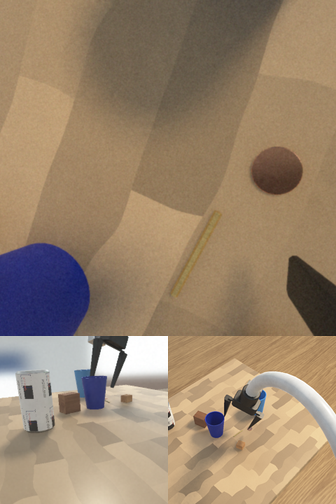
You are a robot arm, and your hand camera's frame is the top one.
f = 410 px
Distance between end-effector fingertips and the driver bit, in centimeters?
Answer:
It measures 5.5 cm.
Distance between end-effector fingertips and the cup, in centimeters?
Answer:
It measures 5.0 cm.
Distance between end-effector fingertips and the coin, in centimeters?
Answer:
It measures 7.6 cm.
